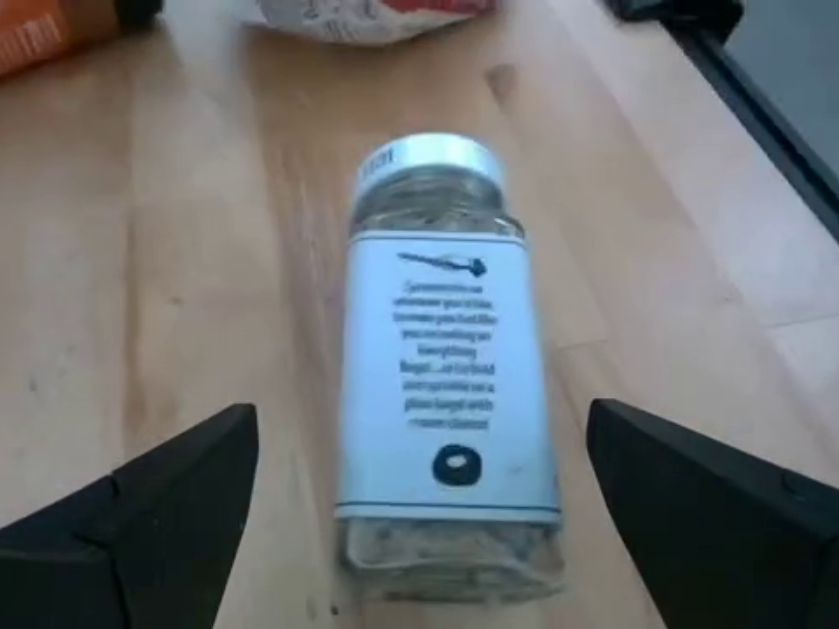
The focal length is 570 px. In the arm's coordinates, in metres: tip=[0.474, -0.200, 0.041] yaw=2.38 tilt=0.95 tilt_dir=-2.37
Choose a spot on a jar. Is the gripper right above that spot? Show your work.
Jar: pixel (450, 374)
Where the gripper would land: (418, 419)
Error right in the image ~ 0.006 m
Error up in the image ~ 0.008 m
Image right, in the arm's axes = (cos(yaw), sin(yaw)) = (cos(2.38), sin(2.38)) = (-0.724, 0.690)
Image up, in the arm's axes = (-sin(yaw), cos(yaw)) = (-0.690, -0.724)
Move = error right * image right + error up * image up = 0.006 * (-0.724, 0.690) + 0.008 * (-0.690, -0.724) = (-0.010, -0.002) m
Goal = tip + move = (0.474, -0.200) + (-0.010, -0.002) = (0.464, -0.202) m
Distance to move = sqrt((-0.010)**2 + (-0.002)**2) = 0.010 m
Lined up (within 0.02 m)? 0.010 < 0.02, so yes
